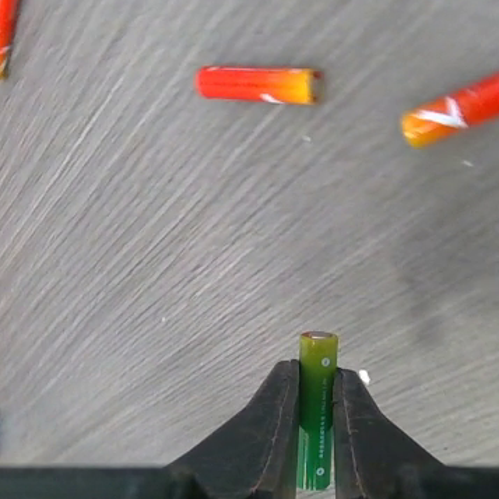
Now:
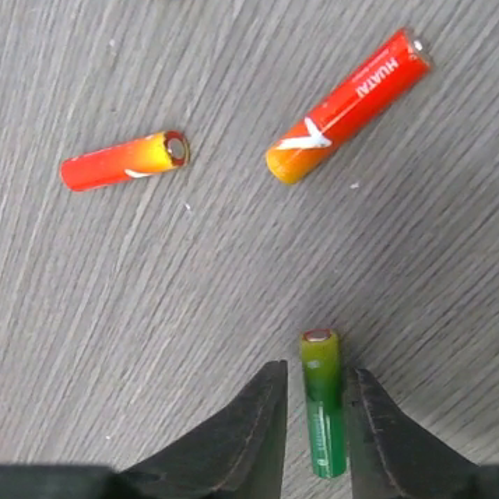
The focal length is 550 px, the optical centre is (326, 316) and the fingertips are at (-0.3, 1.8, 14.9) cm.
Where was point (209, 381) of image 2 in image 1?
[279, 293]
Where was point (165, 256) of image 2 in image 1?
[271, 176]
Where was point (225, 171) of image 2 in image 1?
[353, 118]
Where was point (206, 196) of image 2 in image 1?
[327, 134]
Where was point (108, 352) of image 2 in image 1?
[187, 246]
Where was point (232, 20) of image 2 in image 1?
out of view
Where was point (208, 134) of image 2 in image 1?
[347, 82]
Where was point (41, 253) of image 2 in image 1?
[144, 141]
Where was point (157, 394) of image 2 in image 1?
[225, 293]
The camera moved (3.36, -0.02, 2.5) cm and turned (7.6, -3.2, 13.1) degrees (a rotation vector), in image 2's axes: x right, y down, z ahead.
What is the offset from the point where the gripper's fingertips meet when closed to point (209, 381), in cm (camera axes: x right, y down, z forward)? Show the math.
In image 1: (279, 293)
Lens distortion: small
Corrected for the turn = (279, 293) rotated by (-7.6, 3.2, -13.1) degrees = (314, 373)
Shift in x = 314 - 209 = 105 px
Pixels from centre = 314 - 326 = -12 px
Depth = (focal length * move right - pixels from centre * move ahead) / shift = (550 * 3.36 - (-12) * 2.5) / 105 = (1848 - (-30)) / 105 = 1878 / 105 = 17.9 cm
Right of the camera = (x - centre x) * depth / focal length = (209 - 326) * 17.9 / 550 = -3.8 cm
Down from the camera = (y - centre y) * depth / focal length = (381 - 316) * 17.9 / 550 = 2.1 cm
From the fingertips = (right, down, depth) - fingertips = (-3.8, 2.1, 17.9) - (-0.3, 1.8, 14.9) = (-3.5, 0.3, 3.0) cm
If I closed now, would that point be between the fingertips? no
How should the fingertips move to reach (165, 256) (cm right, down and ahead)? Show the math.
In image 1: (271, 176)
Lens distortion: small
Corrected for the turn = (271, 176) rotated by (-7.6, 3.2, -13.1) degrees = (281, 264)
Shift in x = 281 - 165 = 116 px
Pixels from centre = 281 - 326 = -45 px
Depth = (focal length * move right - pixels from centre * move ahead) / shift = (550 * 3.36 - (-45) * 2.5) / 116 = (1848 - (-112.5)) / 116 = 1960.5 / 116 = 16.9 cm
Right of the camera = (x - centre x) * depth / focal length = (165 - 326) * 16.9 / 550 = -4.9 cm
Down from the camera = (y - centre y) * depth / focal length = (256 - 316) * 16.9 / 550 = -1.8 cm
From the fingertips = (right, down, depth) - fingertips = (-4.9, -1.8, 16.9) - (-0.3, 1.8, 14.9) = (-4.6, -3.6, 2.0) cm
If I closed now, would that point be between the fingertips? no
